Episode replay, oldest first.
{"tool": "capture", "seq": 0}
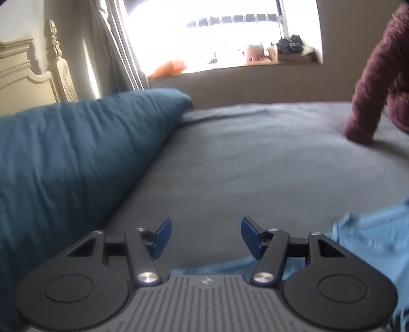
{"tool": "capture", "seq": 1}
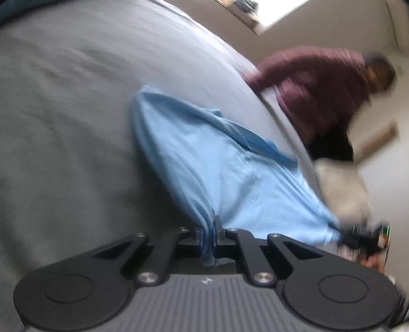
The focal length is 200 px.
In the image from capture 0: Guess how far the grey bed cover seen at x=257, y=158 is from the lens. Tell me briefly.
Maybe 45.7 cm.
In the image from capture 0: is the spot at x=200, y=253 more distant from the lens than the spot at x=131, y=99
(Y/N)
N.
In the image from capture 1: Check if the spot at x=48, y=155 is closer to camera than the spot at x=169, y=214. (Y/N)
Y.
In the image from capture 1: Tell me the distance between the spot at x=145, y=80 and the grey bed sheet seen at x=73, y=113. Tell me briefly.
Roughly 14.6 cm.
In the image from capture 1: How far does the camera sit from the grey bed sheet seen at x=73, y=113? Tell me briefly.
The camera is 18.0 cm from the grey bed sheet seen at x=73, y=113.
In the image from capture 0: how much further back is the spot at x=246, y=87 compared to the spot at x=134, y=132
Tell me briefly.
Around 89.9 cm deeper.
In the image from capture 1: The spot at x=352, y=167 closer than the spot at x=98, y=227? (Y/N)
N.
